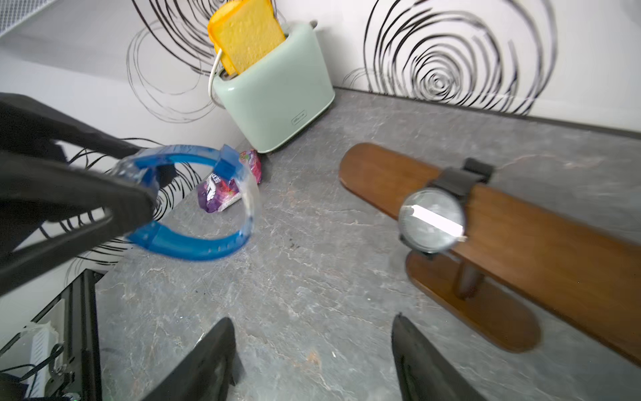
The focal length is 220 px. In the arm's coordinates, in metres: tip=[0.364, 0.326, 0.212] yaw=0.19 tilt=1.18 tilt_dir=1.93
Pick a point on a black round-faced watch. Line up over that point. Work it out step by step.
Black round-faced watch: at (432, 209)
Spot straight below the gripper: (383, 369)
Gap right in the picture ≈ 0.067 m
Gap up in the picture ≈ 0.069 m
Picture right, in the arm's axes = (cos(yaw), sin(yaw)) = (cos(0.19), sin(0.19)) = (0.982, 0.189)
Picture up, in the arm's axes = (-sin(yaw), cos(yaw)) = (-0.189, 0.982)
Move = gap right × picture right + gap up × picture up = 0.067 × (0.982, 0.189) + 0.069 × (-0.189, 0.982) = (0.053, 0.080) m
New position = tip + move = (0.364, 0.326) + (0.053, 0.080) = (0.417, 0.406) m
Distance to move = √(0.053² + 0.080²) = 0.096 m
Lined up before the move (within 0.02 m)? 0.096 ≥ 0.02, so no
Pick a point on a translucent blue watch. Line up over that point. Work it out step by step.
Translucent blue watch: at (154, 237)
Spot straight below the gripper: (383, 369)
Gap right in the picture ≈ -0.088 m
Gap up in the picture ≈ 0.044 m
Picture right, in the arm's axes = (cos(yaw), sin(yaw)) = (cos(0.19), sin(0.19)) = (0.982, 0.189)
Picture up, in the arm's axes = (-sin(yaw), cos(yaw)) = (-0.189, 0.982)
Move = gap right × picture right + gap up × picture up = -0.088 × (0.982, 0.189) + 0.044 × (-0.189, 0.982) = (-0.095, 0.027) m
New position = tip + move = (0.364, 0.326) + (-0.095, 0.027) = (0.269, 0.353) m
Distance to move = √((-0.095)² + 0.027²) = 0.099 m
Lined up before the move (within 0.02 m)? 0.099 ≥ 0.02, so no
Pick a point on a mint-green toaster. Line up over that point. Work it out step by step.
Mint-green toaster: at (279, 95)
Spot straight below the gripper: (383, 369)
Gap right in the picture ≈ -0.110 m
Gap up in the picture ≈ 0.407 m
Picture right, in the arm's axes = (cos(yaw), sin(yaw)) = (cos(0.19), sin(0.19)) = (0.982, 0.189)
Picture up, in the arm's axes = (-sin(yaw), cos(yaw)) = (-0.189, 0.982)
Move = gap right × picture right + gap up × picture up = -0.110 × (0.982, 0.189) + 0.407 × (-0.189, 0.982) = (-0.185, 0.379) m
New position = tip + move = (0.364, 0.326) + (-0.185, 0.379) = (0.179, 0.705) m
Distance to move = √((-0.185)² + 0.379²) = 0.422 m
Lined up before the move (within 0.02 m)? 0.422 ≥ 0.02, so no
